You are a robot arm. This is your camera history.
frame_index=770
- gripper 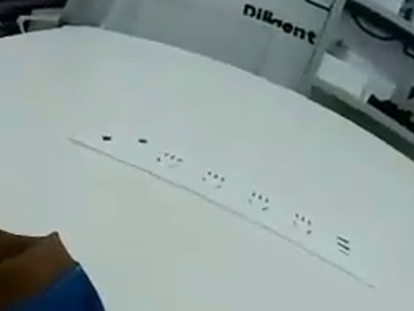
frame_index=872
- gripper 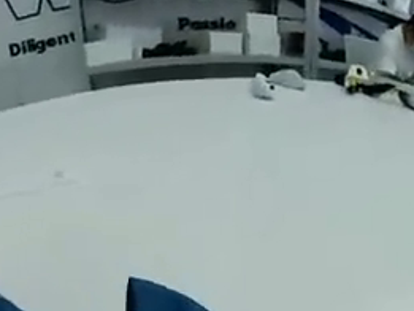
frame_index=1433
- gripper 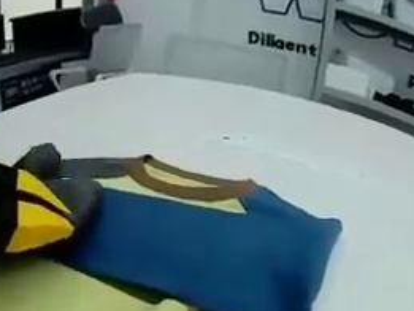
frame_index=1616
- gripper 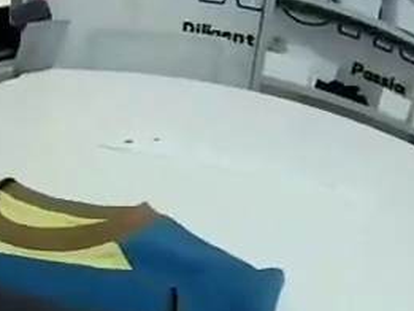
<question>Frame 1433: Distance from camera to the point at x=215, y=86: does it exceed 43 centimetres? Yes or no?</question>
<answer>yes</answer>
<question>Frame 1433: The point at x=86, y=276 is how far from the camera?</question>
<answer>Estimated at 20 centimetres.</answer>
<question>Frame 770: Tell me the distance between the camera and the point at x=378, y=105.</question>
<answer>Estimated at 180 centimetres.</answer>
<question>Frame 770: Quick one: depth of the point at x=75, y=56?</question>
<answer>56 centimetres from the camera.</answer>
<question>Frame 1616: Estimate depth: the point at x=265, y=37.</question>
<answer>About 189 centimetres from the camera.</answer>
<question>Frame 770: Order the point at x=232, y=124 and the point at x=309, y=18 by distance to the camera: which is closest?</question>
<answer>Looks like the point at x=232, y=124.</answer>
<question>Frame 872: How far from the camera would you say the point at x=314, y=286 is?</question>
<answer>The depth is 24 centimetres.</answer>
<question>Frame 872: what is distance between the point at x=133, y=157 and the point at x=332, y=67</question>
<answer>That's roughly 224 centimetres.</answer>
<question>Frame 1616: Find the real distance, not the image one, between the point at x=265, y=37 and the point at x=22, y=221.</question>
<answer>Somewhere around 191 centimetres.</answer>
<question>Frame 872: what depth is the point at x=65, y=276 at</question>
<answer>I'd estimate 25 centimetres.</answer>
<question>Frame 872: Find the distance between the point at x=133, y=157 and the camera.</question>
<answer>It's about 47 centimetres away.</answer>
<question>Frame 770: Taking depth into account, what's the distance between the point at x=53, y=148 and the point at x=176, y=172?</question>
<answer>It comes to 11 centimetres.</answer>
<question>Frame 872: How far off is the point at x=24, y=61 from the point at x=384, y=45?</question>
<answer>They're about 239 centimetres apart.</answer>
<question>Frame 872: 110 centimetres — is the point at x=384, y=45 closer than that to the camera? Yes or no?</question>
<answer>no</answer>
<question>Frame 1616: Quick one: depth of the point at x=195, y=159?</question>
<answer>About 37 centimetres.</answer>
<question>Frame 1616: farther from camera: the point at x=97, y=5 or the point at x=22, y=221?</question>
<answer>The farther one is the point at x=97, y=5.</answer>
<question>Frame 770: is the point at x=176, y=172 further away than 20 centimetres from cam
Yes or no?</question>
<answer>yes</answer>
